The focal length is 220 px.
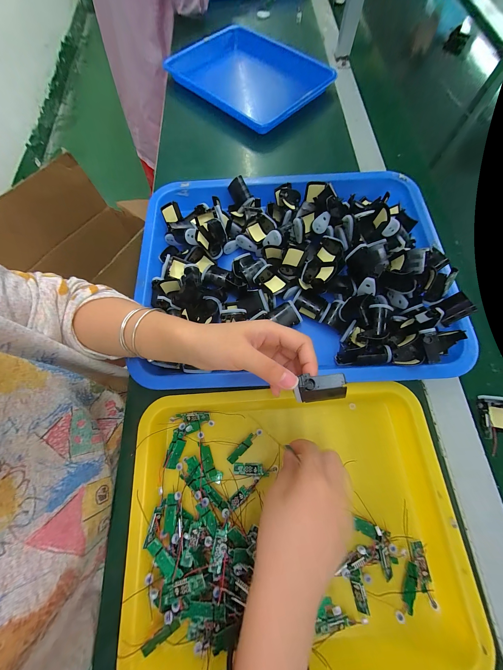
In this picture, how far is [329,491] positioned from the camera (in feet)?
0.578

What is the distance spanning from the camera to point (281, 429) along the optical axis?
286mm

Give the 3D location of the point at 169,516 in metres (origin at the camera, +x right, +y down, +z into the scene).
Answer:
(-0.091, 0.202, 0.249)

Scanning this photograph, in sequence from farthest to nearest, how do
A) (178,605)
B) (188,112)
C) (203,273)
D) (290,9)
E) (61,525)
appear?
(290,9) → (188,112) → (203,273) → (178,605) → (61,525)

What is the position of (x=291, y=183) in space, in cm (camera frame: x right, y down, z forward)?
(6.6, -25.1, 37.0)

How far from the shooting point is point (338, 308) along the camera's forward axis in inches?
12.31

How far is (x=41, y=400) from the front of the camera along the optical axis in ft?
0.659

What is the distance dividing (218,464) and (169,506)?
67mm

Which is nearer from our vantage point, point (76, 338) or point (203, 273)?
point (76, 338)

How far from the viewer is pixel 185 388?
0.270m

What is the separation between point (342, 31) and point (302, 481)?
87.0 centimetres

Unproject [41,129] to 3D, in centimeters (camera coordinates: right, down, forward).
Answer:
(-153.7, -150.7, 164.2)

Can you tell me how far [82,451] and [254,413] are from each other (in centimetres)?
18.8

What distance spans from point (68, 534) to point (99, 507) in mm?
37

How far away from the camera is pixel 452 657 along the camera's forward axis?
19.9 centimetres

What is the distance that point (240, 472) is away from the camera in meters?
0.267

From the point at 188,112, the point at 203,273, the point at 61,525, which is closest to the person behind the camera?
the point at 61,525

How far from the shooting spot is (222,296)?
327 millimetres

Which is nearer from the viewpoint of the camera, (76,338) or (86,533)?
(86,533)

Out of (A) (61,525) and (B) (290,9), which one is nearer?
(A) (61,525)

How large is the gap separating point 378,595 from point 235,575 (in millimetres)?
146

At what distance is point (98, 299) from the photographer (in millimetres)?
253

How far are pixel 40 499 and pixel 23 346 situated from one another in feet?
0.439
